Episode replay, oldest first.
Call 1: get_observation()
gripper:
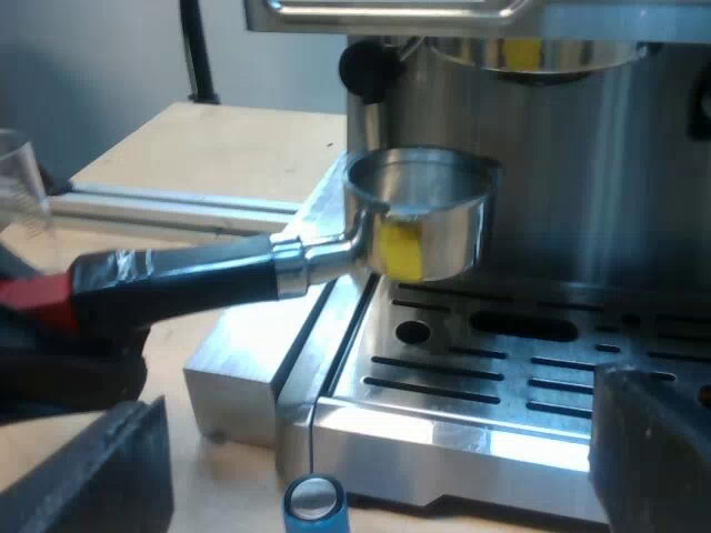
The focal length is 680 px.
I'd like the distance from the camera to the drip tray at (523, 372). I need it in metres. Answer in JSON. {"answer_m": 0.333}
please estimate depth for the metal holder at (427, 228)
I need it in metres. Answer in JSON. {"answer_m": 0.239}
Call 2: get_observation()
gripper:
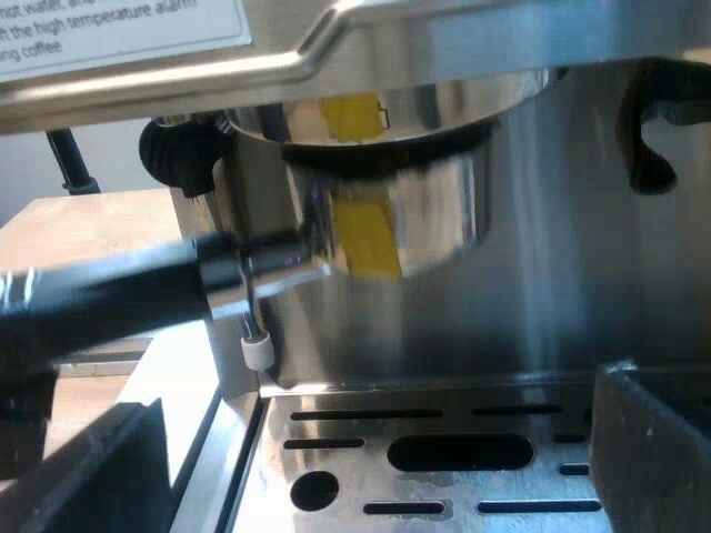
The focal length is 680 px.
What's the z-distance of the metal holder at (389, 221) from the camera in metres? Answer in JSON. {"answer_m": 0.177}
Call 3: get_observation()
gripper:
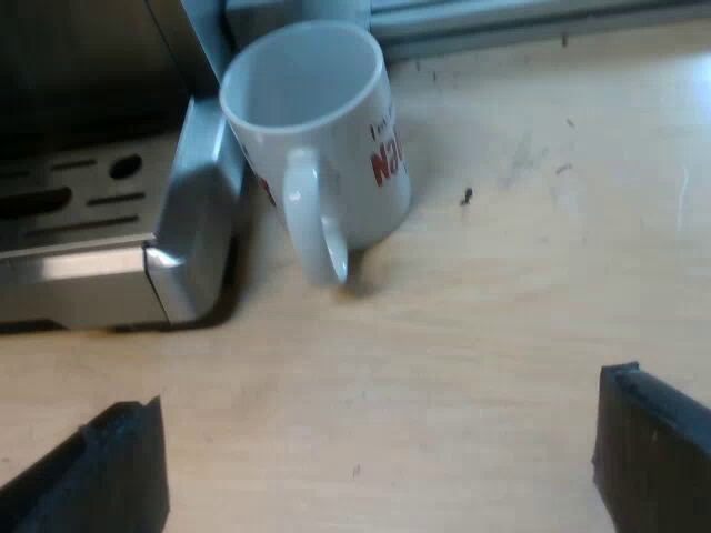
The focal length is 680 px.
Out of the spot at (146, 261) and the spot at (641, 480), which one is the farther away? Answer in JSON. {"answer": "spot at (146, 261)"}
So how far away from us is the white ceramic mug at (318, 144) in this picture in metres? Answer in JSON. {"answer_m": 0.310}
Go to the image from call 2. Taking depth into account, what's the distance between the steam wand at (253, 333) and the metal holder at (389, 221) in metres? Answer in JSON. {"answer_m": 0.132}
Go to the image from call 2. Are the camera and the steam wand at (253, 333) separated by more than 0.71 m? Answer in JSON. {"answer": false}
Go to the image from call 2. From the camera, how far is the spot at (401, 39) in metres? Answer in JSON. {"answer_m": 0.115}
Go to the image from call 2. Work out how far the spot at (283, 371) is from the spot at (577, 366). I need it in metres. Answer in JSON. {"answer_m": 0.129}
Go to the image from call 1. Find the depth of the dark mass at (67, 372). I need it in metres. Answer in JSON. {"answer_m": 0.240}
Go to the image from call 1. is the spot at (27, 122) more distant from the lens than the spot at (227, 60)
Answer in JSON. {"answer": true}
